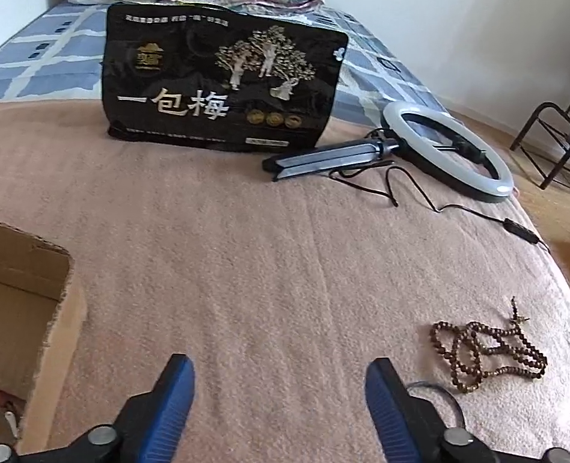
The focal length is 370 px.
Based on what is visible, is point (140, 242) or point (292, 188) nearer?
point (140, 242)

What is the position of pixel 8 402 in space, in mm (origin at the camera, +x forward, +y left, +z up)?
(154, 161, -95)

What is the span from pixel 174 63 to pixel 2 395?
12.45 inches

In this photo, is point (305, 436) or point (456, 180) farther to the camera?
point (456, 180)

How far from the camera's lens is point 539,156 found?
181.0 centimetres

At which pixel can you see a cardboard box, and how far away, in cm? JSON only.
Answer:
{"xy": [69, 311], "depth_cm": 18.2}

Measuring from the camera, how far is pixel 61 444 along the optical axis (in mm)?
166

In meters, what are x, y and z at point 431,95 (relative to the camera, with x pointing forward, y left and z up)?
(0.841, -0.366, 0.349)

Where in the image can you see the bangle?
(447, 398)

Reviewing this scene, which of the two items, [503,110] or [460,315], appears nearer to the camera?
[460,315]

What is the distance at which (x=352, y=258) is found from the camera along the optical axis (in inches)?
13.51

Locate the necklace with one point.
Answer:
[486,353]

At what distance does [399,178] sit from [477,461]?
1.439 feet

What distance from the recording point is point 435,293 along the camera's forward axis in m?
0.34

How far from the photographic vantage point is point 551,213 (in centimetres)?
139.7

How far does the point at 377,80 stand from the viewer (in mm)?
783

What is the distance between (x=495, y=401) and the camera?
0.27 meters

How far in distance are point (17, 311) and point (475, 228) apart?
1.669ft

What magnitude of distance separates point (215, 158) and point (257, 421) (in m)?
0.27

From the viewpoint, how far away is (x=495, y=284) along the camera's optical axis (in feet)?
1.25
